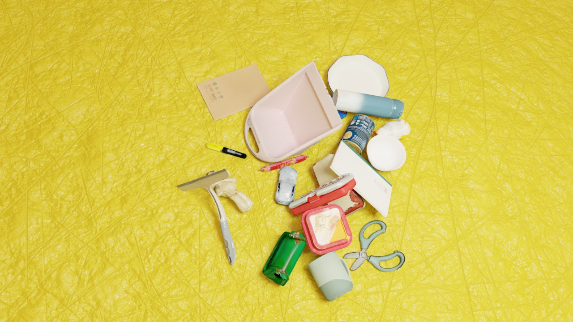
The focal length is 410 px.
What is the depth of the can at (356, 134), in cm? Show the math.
Edge pixels: (367, 116), (351, 147)
Actual span ≈ 10.7 cm
Apparent span = √((367 − 351)² + (147 − 116)²) = 35 px
Depth = focal length × actual span ÷ apparent span = 410 × 10.7 ÷ 35 = 125.3 cm
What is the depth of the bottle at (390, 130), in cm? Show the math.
Edge pixels: (374, 135), (410, 126)
Actual span ≈ 11.2 cm
Apparent span = √((410 − 374)² + (135 − 126)²) = 37 px
Depth = focal length × actual span ÷ apparent span = 410 × 11.2 ÷ 37 = 124.1 cm
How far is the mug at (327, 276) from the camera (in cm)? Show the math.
Edge pixels: (320, 256), (342, 295)
Actual span ≈ 11.6 cm
Apparent span = √((342 − 320)² + (295 − 256)²) = 45 px
Depth = focal length × actual span ÷ apparent span = 410 × 11.6 ÷ 45 = 105.7 cm
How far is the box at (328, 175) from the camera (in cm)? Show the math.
Edge pixels: (319, 160), (353, 212)
Actual span ≈ 17.5 cm
Apparent span = √((353 − 319)² + (212 − 160)²) = 62 px
Depth = focal length × actual span ÷ apparent span = 410 × 17.5 ÷ 62 = 115.7 cm
